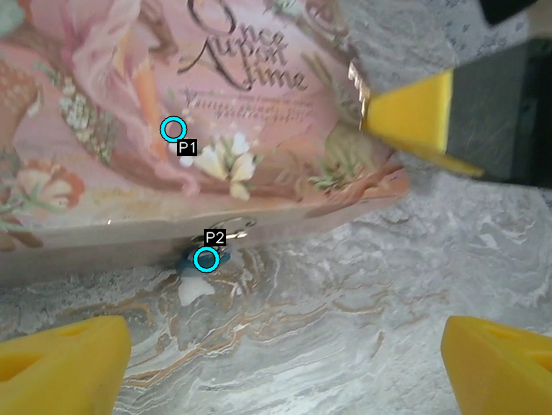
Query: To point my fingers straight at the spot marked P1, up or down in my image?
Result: up
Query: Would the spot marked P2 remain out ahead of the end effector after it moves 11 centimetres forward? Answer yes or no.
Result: no
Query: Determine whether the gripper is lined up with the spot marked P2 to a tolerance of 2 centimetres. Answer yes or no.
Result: no
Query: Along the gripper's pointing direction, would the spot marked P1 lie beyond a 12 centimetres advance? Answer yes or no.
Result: no
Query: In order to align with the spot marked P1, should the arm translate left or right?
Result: left
